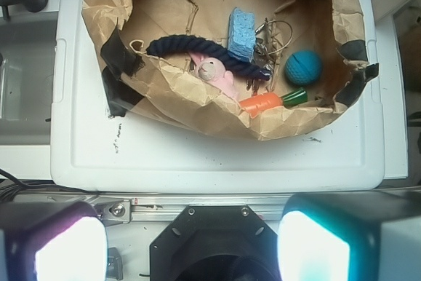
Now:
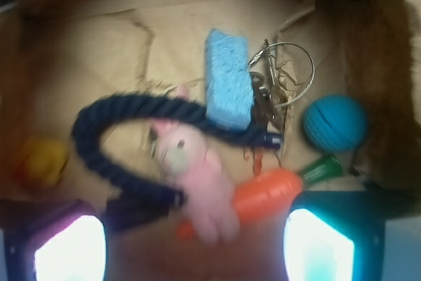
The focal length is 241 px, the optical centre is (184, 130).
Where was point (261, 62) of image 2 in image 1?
[262, 32]
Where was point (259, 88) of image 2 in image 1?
[260, 44]
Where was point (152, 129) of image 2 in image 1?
[192, 59]
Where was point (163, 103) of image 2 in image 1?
[202, 42]
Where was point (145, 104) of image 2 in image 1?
[191, 41]
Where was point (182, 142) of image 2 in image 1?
[212, 62]
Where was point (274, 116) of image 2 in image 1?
[267, 63]
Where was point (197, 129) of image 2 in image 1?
[220, 60]
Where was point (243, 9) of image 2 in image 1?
[254, 0]
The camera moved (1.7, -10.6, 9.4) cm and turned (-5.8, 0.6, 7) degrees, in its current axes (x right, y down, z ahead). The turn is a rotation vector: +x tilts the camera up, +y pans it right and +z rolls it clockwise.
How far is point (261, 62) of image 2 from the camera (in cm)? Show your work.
Same point in image 1: (262, 32)
Lens distortion: small
Corrected for the turn = (262, 32) rotated by (5.8, -0.6, -7) degrees = (248, -7)
Shift in y = -7 - 62 = -69 px
Pixels from centre = -7 - 130 = -137 px
Depth = (focal length × move down - pixels from centre × move ahead) / shift = (241 × (-10.6) - (-137) × 9.4) / (-69) = (-2554.6 - (-1287.8)) / (-69) = -1266.8 / (-69) = 18.4 cm
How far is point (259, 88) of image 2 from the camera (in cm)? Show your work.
Same point in image 1: (260, 44)
Lens distortion: small
Corrected for the turn = (260, 44) rotated by (5.8, -0.6, -7) degrees = (248, 7)
Shift in y = 7 - 88 = -81 px
Pixels from centre = 7 - 130 = -123 px
Depth = (focal length × move down - pixels from centre × move ahead) / shift = (241 × (-10.6) - (-123) × 9.4) / (-81) = (-2554.6 - (-1156.2)) / (-81) = -1398.4 / (-81) = 17.3 cm
